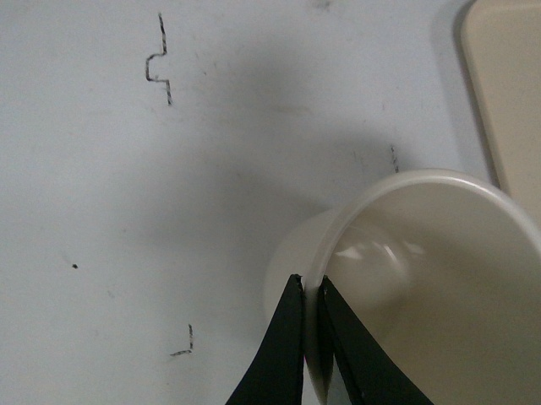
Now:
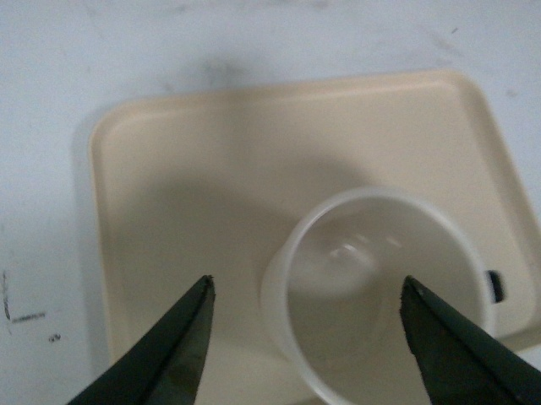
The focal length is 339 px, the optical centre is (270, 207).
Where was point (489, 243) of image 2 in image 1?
out of view
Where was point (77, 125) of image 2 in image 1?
[434, 17]
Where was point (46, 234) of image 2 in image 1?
[425, 114]
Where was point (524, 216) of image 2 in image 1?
out of view
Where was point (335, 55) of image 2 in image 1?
out of view
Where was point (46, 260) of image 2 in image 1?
[428, 136]
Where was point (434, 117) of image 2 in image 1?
out of view
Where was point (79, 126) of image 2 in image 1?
[436, 18]
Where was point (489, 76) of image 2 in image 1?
out of view
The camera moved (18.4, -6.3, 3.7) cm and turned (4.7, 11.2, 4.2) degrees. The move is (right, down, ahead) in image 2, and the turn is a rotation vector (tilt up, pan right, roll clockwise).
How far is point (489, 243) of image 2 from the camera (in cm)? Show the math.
Same point in image 1: out of view, so can't triangulate
Estimated depth ≈ 24.6 cm
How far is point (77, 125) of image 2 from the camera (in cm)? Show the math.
Same point in image 1: (434, 17)
Lens distortion: small
Corrected for the turn = (434, 17) rotated by (-4.7, -11.2, -4.2) degrees = (342, 55)
Disparity in x = 342 - 77 = 265 px
Pixels from centre = 342 - 270 = 72 px
Depth = (focal length * move right - pixels from centre * move ahead) / disparity = (339 * 18.4 - 72 * 3.7) / 265 = (6237.6 - 266.4) / 265 = 5971.2 / 265 = 22.5 cm
